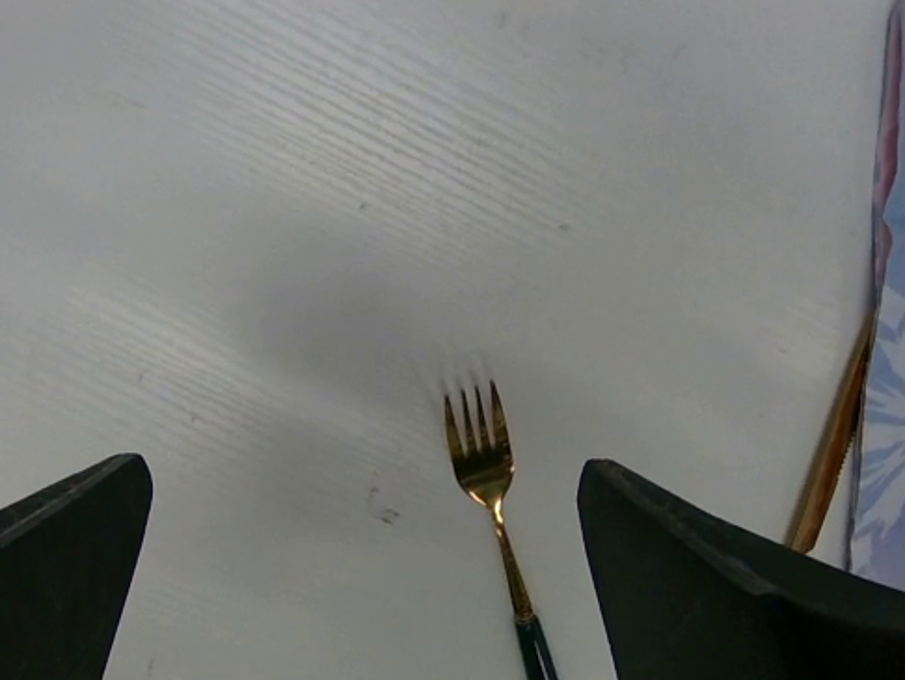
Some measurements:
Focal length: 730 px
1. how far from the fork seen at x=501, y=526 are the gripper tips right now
0.157m
